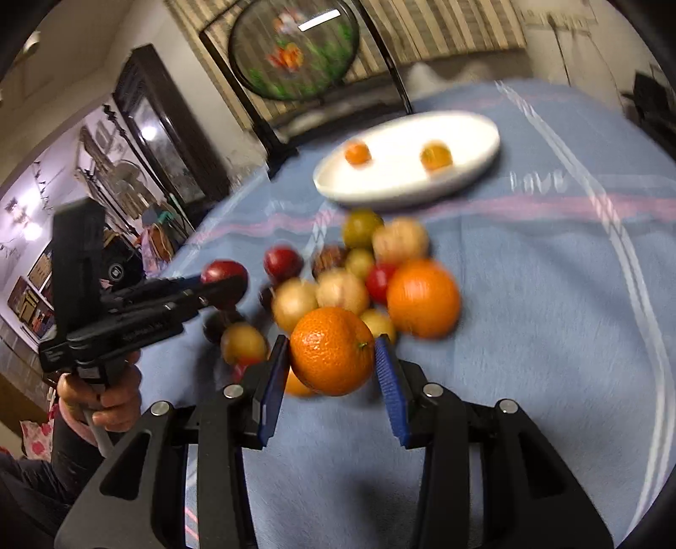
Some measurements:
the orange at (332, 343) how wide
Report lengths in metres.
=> 0.038
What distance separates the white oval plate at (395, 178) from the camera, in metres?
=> 0.305
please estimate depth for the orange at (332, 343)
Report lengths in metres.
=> 0.106
